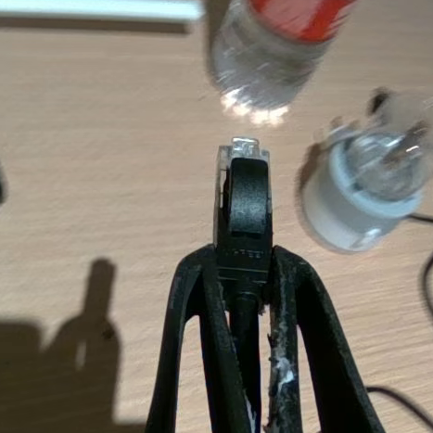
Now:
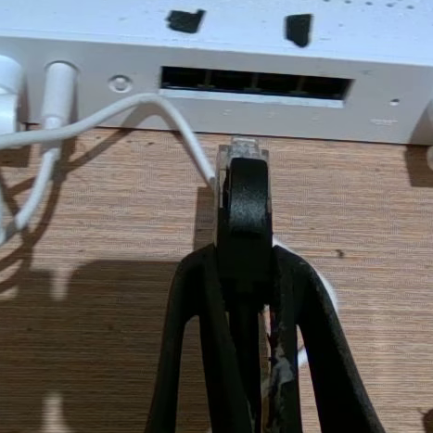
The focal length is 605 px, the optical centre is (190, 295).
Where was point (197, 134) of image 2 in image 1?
out of view
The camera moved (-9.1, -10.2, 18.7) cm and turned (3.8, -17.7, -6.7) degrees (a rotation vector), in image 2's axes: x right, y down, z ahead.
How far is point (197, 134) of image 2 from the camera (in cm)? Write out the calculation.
Same point in image 1: out of view, so can't triangulate
Depth by eye ≈ 18.5 cm
